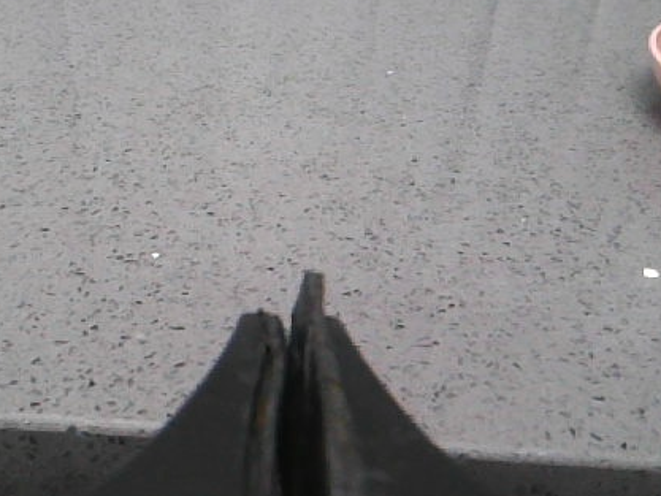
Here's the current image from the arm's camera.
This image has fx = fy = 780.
The surface at (441, 76) appears at a camera distance of 39 centimetres.
In this image, the depth of the surface at (541, 385) is roughly 21 centimetres.
Looking through the camera, the surface at (638, 355) is about 22 centimetres away.
